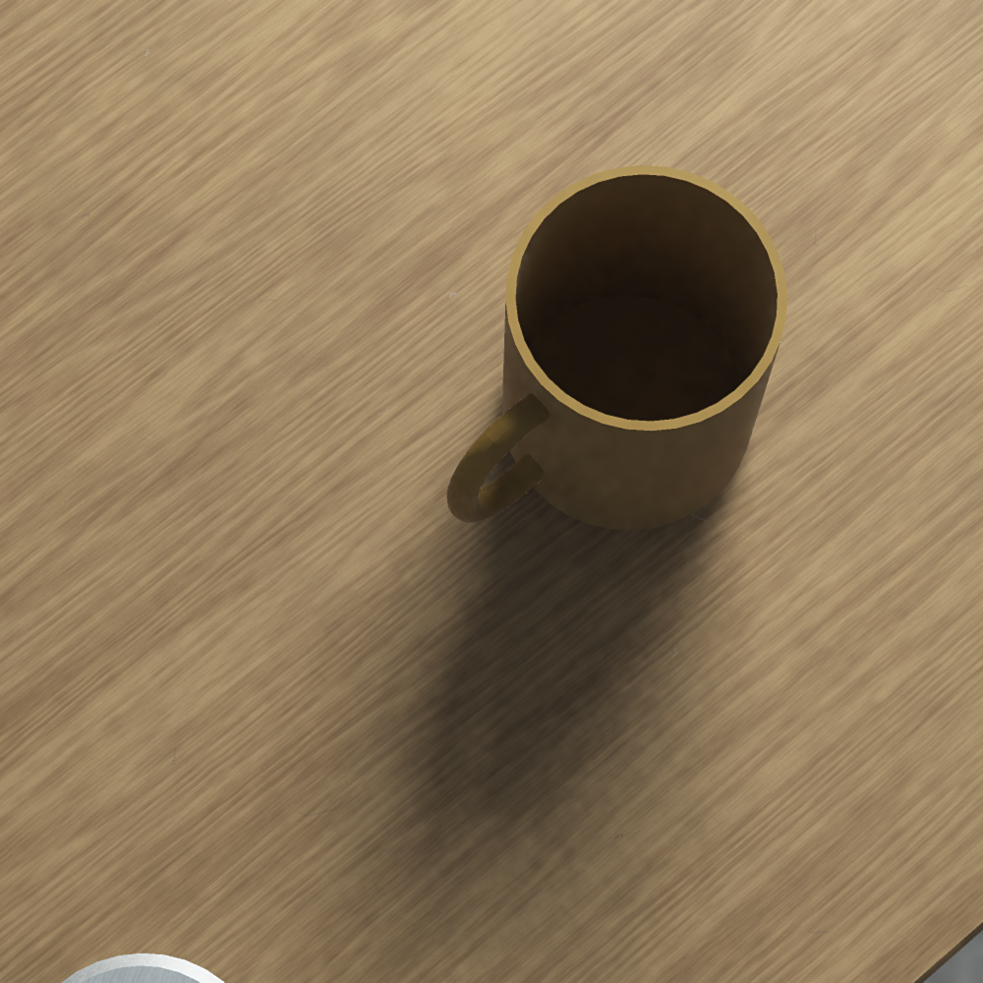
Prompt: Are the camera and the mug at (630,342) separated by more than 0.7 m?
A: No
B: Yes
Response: B

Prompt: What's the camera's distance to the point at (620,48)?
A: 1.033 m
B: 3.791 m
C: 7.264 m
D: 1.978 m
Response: A

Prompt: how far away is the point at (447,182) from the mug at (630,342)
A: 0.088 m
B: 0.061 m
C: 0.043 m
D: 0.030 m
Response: A

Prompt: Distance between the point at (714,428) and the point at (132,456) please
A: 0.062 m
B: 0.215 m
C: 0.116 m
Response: B

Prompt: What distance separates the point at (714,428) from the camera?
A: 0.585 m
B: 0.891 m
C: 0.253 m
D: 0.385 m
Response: B

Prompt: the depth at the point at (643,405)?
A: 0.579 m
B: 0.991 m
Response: B

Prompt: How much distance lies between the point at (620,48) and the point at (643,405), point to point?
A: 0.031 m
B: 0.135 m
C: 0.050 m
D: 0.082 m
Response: B

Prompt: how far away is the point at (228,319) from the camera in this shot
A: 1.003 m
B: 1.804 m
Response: A

